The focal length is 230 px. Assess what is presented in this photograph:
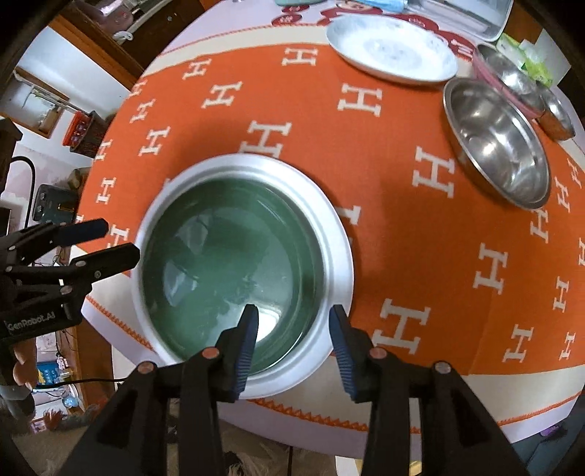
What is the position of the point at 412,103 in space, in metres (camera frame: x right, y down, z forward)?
(0.134, -0.166, 0.184)

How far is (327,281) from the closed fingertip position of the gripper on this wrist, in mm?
47

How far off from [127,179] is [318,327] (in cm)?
31.5

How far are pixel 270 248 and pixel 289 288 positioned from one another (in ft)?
0.122

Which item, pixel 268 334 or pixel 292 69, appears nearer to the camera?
pixel 268 334

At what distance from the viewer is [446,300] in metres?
0.163

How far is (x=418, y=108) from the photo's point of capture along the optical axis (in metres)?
0.182

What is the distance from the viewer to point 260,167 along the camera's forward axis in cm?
18.6

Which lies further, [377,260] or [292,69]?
[292,69]

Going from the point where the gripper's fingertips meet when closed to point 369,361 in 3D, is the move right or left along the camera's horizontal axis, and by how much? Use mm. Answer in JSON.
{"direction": "right", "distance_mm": 28}

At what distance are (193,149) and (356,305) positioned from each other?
0.790 feet

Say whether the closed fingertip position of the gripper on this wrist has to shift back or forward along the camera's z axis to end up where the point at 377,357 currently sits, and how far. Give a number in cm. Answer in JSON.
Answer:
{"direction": "back", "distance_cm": 5.5}

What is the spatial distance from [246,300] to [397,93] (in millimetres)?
275

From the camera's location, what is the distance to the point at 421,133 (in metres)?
0.180

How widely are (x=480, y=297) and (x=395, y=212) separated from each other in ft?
0.403

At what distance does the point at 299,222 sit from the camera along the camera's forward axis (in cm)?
17.8

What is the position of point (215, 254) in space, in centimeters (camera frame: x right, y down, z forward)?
(-7.3, 0.2, 19.9)

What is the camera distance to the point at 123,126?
268 mm

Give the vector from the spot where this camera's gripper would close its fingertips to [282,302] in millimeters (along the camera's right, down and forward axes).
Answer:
(-10, 5, 53)

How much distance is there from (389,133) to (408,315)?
0.568ft

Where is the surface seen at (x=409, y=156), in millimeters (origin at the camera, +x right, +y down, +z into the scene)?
(112, -92, 181)

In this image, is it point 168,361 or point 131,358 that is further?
point 131,358

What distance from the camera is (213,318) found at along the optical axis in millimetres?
193

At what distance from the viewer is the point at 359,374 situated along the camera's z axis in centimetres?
7.0

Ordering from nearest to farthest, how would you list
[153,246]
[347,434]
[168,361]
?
[347,434], [168,361], [153,246]

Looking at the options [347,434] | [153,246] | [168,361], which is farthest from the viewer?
[153,246]

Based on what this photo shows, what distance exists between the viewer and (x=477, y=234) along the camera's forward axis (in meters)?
0.162
